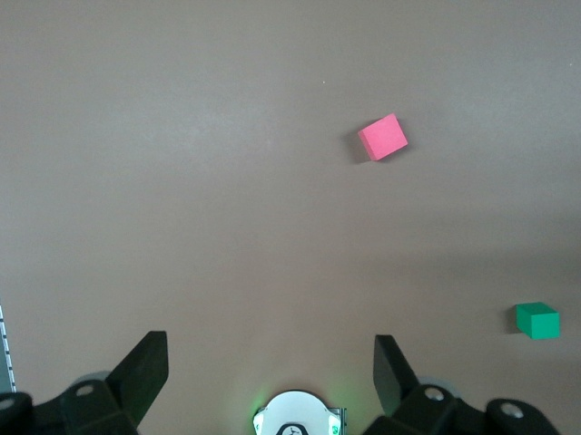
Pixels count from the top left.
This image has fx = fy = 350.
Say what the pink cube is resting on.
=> A plain grey surface.
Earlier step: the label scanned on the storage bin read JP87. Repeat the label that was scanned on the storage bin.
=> JP87
Can you tell how far the red cube near x=382, y=137 is from the camera?
=> 23.6 inches
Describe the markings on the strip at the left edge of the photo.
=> It has a row of short dark marks along a pale edge.
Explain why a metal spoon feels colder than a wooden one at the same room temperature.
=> Metal conducts heat away from your hand faster than wood does.
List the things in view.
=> A pink cube, a green cube, two black gripper fingers, a rounded white device with green lights and part of a strip with dark marks are in view on a grey surface.
Find the real distance, not the image one, between the red cube near x=382, y=137 and point x=405, y=221.
=> 7.0 inches
Checking: how far is the green cube near x=537, y=319 from my camera right now?
=> 25.4 inches
